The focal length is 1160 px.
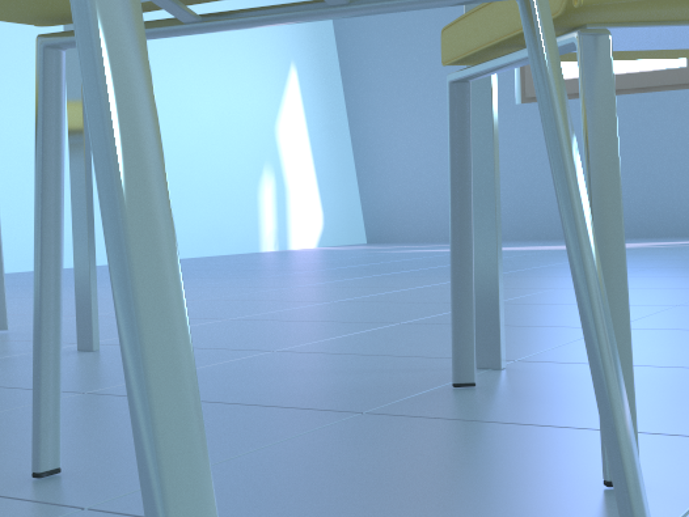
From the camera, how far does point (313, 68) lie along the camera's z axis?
6.38 m

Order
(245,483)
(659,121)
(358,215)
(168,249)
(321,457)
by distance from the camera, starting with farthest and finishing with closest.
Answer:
(358,215) → (659,121) → (321,457) → (245,483) → (168,249)

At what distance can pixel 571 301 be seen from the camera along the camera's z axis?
7.45 ft

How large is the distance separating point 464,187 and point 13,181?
3.51 m

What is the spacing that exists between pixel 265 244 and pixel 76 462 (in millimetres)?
4891

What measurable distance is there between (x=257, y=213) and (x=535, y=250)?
61.5 inches

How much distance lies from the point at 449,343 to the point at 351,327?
29 cm

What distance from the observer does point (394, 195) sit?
6508 millimetres

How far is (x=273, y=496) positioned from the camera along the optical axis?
0.79 meters

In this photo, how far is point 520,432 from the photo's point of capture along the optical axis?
99 cm

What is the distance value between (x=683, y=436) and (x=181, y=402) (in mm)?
710

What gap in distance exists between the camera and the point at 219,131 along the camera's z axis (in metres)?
5.51

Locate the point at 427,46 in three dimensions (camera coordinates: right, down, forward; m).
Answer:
(0.45, -1.16, 6.36)

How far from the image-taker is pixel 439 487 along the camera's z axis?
2.64 feet

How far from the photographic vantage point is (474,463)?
2.87 ft

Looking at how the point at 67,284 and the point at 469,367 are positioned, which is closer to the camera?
the point at 469,367

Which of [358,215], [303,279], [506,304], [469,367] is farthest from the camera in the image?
[358,215]

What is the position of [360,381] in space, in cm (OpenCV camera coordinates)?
(2, 14, 131)

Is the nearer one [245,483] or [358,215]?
[245,483]

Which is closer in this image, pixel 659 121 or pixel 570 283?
pixel 570 283

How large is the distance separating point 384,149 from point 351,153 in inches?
8.0

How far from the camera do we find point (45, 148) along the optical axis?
834mm

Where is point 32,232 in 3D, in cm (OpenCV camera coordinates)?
(-123, -10, 450)
